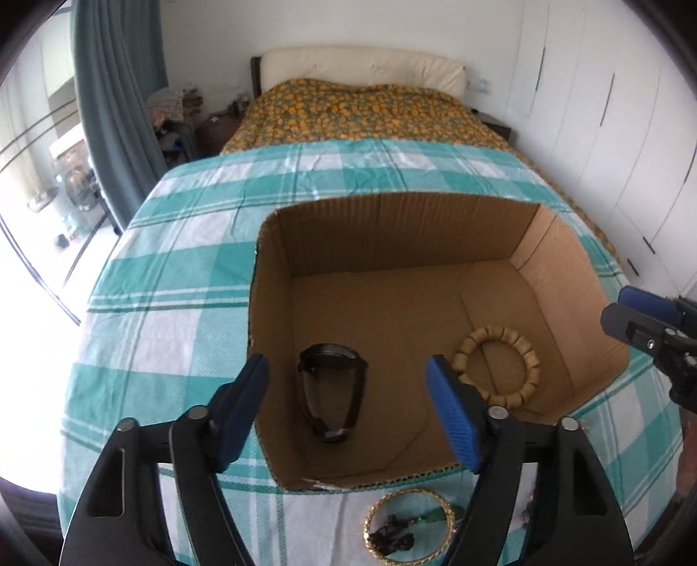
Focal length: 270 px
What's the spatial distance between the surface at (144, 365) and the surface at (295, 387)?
16.2cm
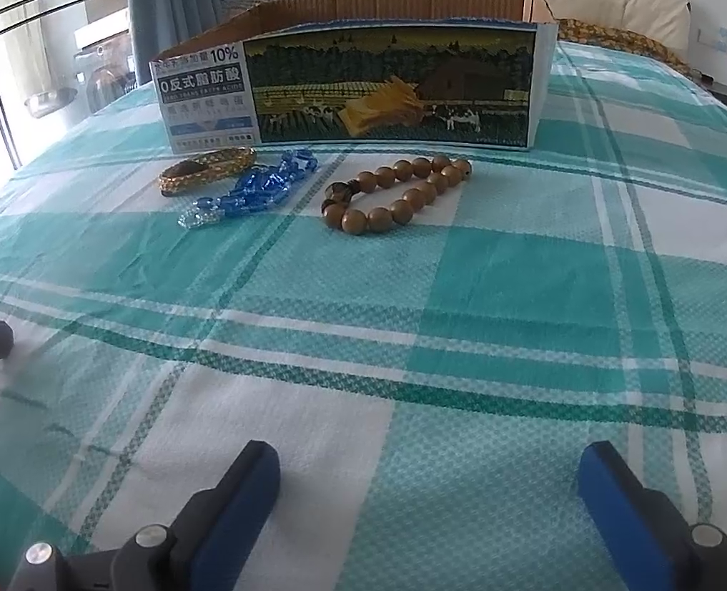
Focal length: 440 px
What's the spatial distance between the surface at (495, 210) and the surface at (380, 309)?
8.7cm
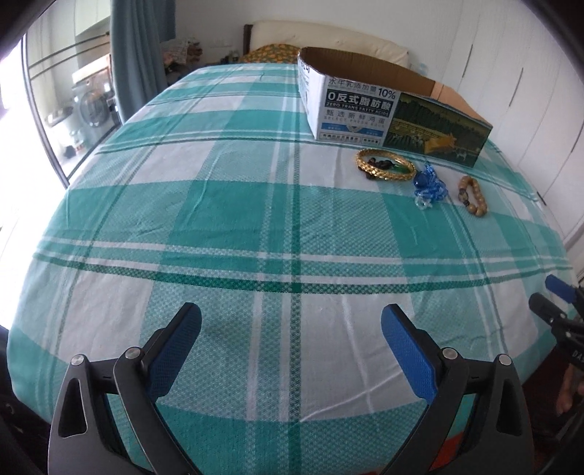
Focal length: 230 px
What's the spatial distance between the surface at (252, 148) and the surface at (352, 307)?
17.8cm
